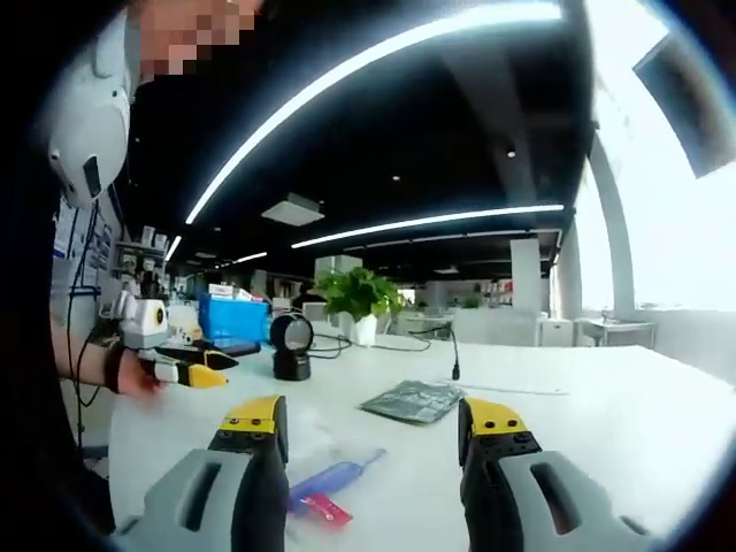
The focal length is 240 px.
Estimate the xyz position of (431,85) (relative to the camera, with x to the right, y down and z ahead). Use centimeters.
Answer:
(45.1, -182.3, 166.6)

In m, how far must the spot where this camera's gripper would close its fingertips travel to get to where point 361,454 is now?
0.157

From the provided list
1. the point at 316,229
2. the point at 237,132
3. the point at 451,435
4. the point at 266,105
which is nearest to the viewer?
the point at 451,435

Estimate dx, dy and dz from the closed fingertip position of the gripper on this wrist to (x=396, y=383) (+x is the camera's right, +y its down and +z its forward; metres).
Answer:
(0.016, 0.153, 0.350)

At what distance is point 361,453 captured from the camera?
0.215 meters

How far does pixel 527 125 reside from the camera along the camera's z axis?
189.3 centimetres

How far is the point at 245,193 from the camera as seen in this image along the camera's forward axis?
3.538m

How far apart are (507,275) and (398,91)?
486.0 cm

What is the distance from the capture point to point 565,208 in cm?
327.6

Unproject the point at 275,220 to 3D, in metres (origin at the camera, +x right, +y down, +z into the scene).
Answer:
(-2.124, -1.247, 4.380)

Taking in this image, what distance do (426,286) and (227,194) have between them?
189.29 inches

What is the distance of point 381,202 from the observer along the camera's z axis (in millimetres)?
3963

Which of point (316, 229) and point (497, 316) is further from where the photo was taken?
point (316, 229)

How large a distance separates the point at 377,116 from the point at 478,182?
1760 mm

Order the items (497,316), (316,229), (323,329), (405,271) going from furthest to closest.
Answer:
1. (405,271)
2. (316,229)
3. (323,329)
4. (497,316)

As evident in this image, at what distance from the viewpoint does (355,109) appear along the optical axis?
79.99 inches

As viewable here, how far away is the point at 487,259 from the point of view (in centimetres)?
555.4

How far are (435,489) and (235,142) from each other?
3.411 m

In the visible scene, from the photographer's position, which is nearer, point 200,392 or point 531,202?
point 200,392

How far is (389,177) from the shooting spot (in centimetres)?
326.1

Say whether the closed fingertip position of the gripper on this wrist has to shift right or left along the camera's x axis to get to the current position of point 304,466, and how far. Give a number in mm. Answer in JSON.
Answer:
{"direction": "left", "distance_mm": 87}

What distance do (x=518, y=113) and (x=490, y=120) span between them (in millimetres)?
328

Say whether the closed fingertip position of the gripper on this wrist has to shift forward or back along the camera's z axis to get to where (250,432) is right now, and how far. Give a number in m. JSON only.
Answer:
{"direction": "back", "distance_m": 0.061}

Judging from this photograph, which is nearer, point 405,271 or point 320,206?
point 320,206

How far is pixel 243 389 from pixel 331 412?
173 millimetres

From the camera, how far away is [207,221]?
14.327 feet

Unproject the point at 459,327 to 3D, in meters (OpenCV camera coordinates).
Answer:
(0.387, 0.222, 1.181)
